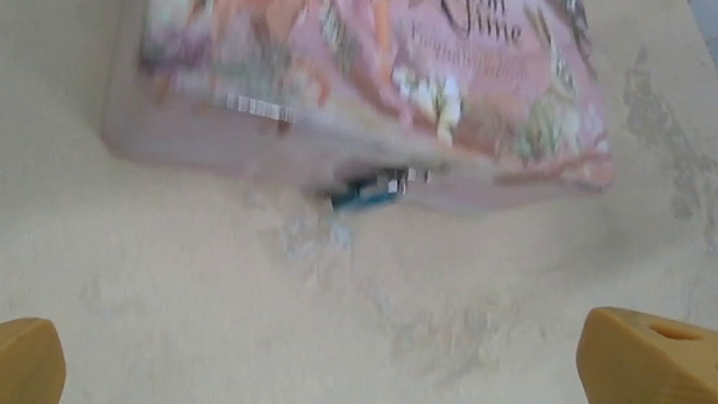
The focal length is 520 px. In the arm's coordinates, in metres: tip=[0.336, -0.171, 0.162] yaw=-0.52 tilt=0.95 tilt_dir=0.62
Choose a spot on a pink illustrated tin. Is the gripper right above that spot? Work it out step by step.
Pink illustrated tin: at (369, 15)
Where the gripper would land: (131, 343)
Gap right in the picture ~ 0.058 m
Gap up in the picture ~ 0.126 m
Picture right, in the arm's axes = (cos(yaw), sin(yaw)) = (cos(-0.52), sin(-0.52)) = (0.868, -0.497)
Picture up, in the arm's axes = (-sin(yaw), cos(yaw)) = (0.497, 0.868)
Move = gap right * picture right + gap up * picture up = 0.058 * (0.868, -0.497) + 0.126 * (0.497, 0.868) = (0.113, 0.081) m
Target = tip + move = (0.336, -0.171) + (0.113, 0.081) = (0.449, -0.090) m
Length of the move = sqrt(0.113**2 + 0.081**2) = 0.139 m
Lined up (within 0.02 m)? 0.139 >= 0.02, so no
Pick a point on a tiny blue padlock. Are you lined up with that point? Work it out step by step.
Tiny blue padlock: at (368, 190)
Where the gripper would land: (131, 343)
Gap right in the picture ~ 0.086 m
Gap up in the picture ~ 0.067 m
Picture right, in the arm's axes = (cos(yaw), sin(yaw)) = (cos(-0.52), sin(-0.52)) = (0.868, -0.497)
Picture up, in the arm's axes = (-sin(yaw), cos(yaw)) = (0.497, 0.868)
Move = gap right * picture right + gap up * picture up = 0.086 * (0.868, -0.497) + 0.067 * (0.497, 0.868) = (0.108, 0.015) m
Target = tip + move = (0.336, -0.171) + (0.108, 0.015) = (0.444, -0.156) m
Length of the move = sqrt(0.108**2 + 0.015**2) = 0.109 m
Lined up (within 0.02 m)? 0.109 >= 0.02, so no
